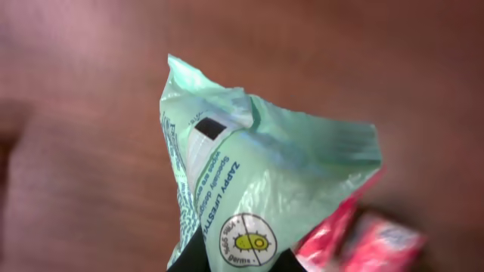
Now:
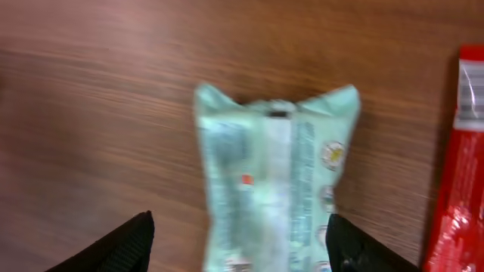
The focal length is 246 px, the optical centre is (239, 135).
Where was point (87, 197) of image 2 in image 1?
[113, 223]
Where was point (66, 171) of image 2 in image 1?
[95, 205]
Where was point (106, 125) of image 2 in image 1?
[131, 176]
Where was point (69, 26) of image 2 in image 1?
[100, 104]
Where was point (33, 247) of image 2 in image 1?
[63, 257]
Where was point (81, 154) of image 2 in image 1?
[108, 195]
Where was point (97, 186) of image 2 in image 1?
[122, 216]
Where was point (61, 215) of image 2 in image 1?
[89, 235]
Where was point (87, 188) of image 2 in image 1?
[113, 217]
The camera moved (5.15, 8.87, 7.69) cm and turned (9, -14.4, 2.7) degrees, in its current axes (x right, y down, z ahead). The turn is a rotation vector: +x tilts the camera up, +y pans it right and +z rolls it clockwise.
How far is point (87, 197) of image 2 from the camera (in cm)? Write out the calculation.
Match in image 1: (113, 223)
Lens distortion: small
Without the rotation = (113, 223) rotated by (-9, 14.4, -2.7) degrees = (183, 264)
Parallax in x = 183 - 87 = 96 px
Pixels from centre = 183 - 239 = -56 px
Depth = (focal length × move right - pixels from centre × move ahead) / parallax = (246 × 5.15 - (-56) × 7.69) / 96 = (1266.9 - (-430.64)) / 96 = 1697.54 / 96 = 17.7 cm
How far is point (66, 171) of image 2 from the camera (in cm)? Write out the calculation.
Match in image 1: (95, 205)
Lens distortion: small
Without the rotation = (95, 205) rotated by (-9, 14.4, -2.7) degrees = (167, 244)
Parallax in x = 167 - 66 = 101 px
Pixels from centre = 167 - 239 = -72 px
Depth = (focal length × move right - pixels from centre × move ahead) / parallax = (246 × 5.15 - (-72) × 7.69) / 101 = (1266.9 - (-553.68)) / 101 = 1820.58 / 101 = 18.0 cm
